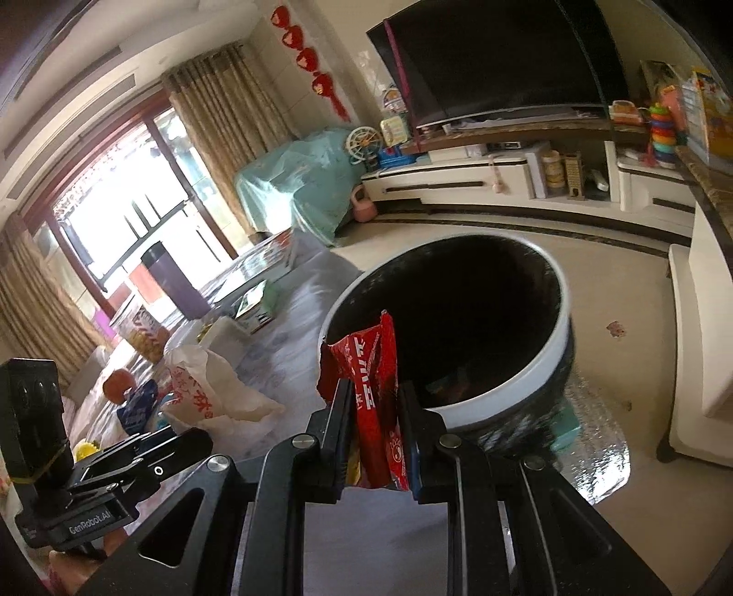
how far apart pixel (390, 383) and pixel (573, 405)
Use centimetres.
Approximately 41.8 cm
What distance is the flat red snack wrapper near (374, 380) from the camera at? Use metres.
Approximately 0.102 m
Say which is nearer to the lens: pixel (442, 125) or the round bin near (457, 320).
The round bin near (457, 320)
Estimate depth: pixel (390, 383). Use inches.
Approximately 4.0 in
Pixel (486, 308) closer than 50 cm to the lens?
Yes
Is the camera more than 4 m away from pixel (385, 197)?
No
